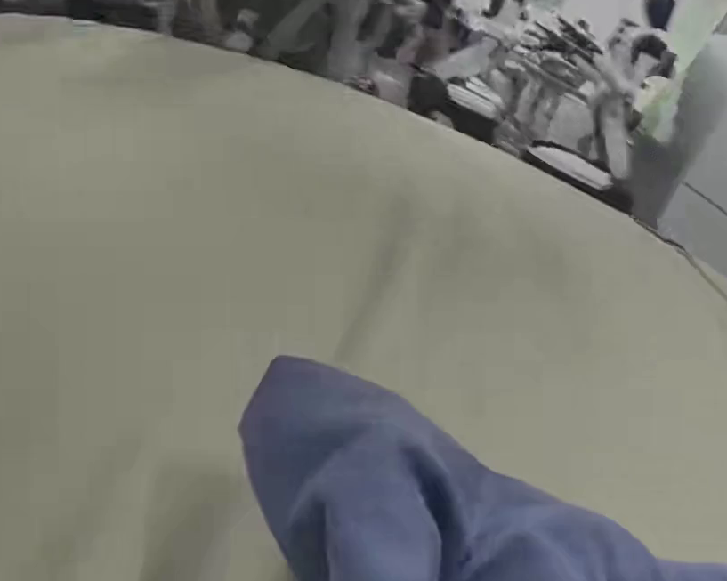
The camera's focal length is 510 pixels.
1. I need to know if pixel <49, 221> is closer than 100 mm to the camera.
No
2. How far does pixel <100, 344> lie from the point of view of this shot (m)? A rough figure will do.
Roughly 0.20 m from the viewpoint.
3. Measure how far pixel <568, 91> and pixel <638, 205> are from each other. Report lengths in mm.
Looks like 994 mm.
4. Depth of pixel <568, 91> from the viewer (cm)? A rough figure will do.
I'd say 343 cm.
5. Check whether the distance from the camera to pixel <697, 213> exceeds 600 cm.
No
